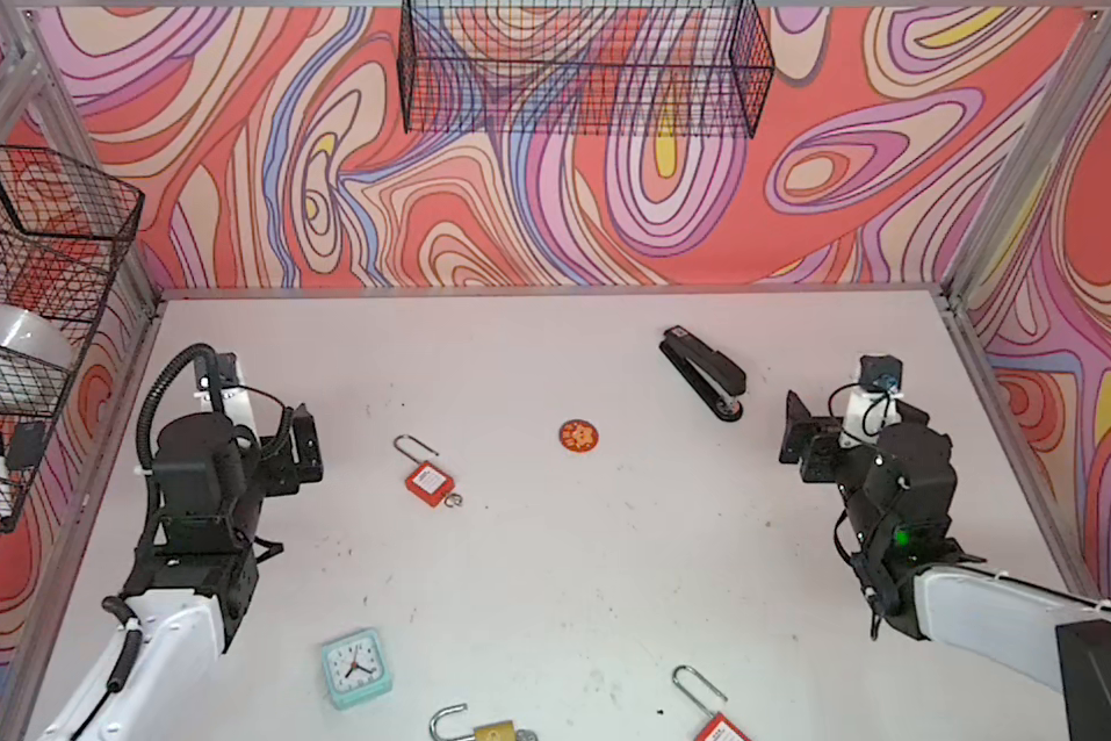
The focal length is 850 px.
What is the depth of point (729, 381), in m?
1.07
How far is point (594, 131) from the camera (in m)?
1.12
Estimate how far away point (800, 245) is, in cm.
124.1
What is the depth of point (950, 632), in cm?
64.2
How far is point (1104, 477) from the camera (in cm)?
98.1
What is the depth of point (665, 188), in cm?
116.7
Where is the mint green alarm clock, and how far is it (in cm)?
(358, 673), 85.8 cm
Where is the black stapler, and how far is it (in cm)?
(720, 381), 108.3 cm
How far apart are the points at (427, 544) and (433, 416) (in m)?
0.18
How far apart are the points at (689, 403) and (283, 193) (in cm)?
61.3
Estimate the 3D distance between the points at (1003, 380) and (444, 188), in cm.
82.8
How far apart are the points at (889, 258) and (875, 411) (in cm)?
58.1
